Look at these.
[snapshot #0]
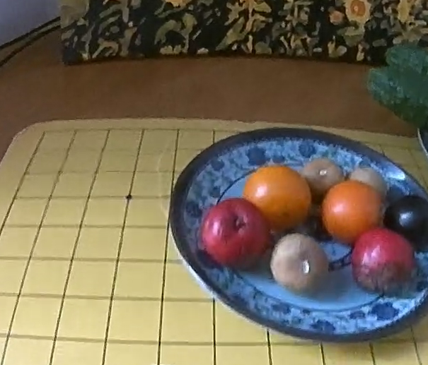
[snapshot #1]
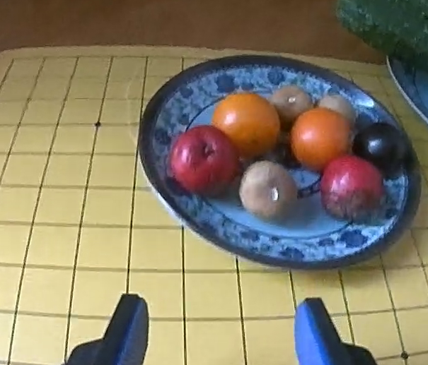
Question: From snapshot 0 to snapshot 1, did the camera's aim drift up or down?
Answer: down

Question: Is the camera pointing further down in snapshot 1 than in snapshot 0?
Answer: yes

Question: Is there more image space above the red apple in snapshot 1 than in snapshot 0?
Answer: no

